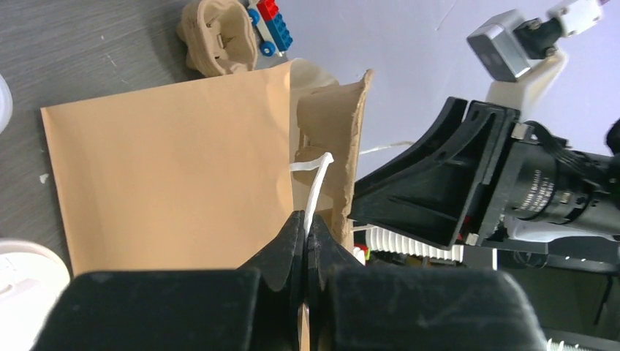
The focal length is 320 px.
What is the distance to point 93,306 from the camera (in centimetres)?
3.2

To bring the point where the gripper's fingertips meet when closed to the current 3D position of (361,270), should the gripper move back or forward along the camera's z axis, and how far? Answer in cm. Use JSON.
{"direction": "back", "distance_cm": 11.5}

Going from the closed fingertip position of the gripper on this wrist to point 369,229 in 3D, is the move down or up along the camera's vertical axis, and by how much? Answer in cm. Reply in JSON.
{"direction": "down", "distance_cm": 12.7}

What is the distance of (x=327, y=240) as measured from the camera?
0.339ft

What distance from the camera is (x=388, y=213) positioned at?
235 millimetres

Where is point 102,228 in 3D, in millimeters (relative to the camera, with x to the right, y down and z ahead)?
(-202, 50, 306)

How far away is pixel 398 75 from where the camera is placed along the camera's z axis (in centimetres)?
67.3

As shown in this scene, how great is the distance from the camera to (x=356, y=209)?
0.238 meters

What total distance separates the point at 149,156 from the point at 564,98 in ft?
2.239

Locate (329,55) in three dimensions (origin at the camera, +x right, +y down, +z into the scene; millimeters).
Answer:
(43, -271, 702)

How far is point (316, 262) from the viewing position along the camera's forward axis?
0.084 metres

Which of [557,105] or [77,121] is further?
[557,105]

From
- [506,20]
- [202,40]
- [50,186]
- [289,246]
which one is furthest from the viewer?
[202,40]

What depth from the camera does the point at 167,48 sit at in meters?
0.435

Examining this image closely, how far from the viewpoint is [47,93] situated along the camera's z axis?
31.6cm

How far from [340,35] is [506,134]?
0.544 m

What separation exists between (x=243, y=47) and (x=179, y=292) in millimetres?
498

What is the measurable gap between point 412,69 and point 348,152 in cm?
53.9

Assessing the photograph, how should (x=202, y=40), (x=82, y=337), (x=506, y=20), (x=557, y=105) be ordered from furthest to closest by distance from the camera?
1. (x=557, y=105)
2. (x=202, y=40)
3. (x=506, y=20)
4. (x=82, y=337)

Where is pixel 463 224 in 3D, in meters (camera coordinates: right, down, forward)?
(0.110, 0.034, 0.226)

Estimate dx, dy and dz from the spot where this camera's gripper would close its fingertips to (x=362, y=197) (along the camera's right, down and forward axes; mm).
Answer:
(41, -3, 86)

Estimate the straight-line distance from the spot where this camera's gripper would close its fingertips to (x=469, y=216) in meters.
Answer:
0.139

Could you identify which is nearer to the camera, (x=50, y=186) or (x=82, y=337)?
(x=82, y=337)

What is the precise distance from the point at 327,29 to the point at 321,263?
0.673m

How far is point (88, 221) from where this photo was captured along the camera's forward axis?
0.310 metres

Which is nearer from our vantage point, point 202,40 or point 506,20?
point 506,20

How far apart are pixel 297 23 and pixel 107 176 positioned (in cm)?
53.6
